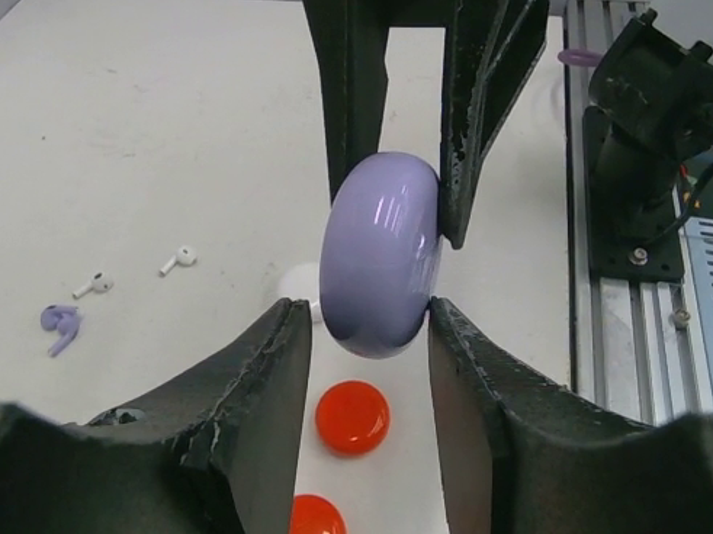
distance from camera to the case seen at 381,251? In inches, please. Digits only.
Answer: 4.7
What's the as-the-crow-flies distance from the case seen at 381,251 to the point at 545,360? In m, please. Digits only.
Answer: 0.321
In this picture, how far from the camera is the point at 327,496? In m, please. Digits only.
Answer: 0.361
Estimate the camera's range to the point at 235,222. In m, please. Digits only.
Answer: 0.497
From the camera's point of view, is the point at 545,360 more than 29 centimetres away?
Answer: yes
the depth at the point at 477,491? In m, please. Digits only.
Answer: 0.079
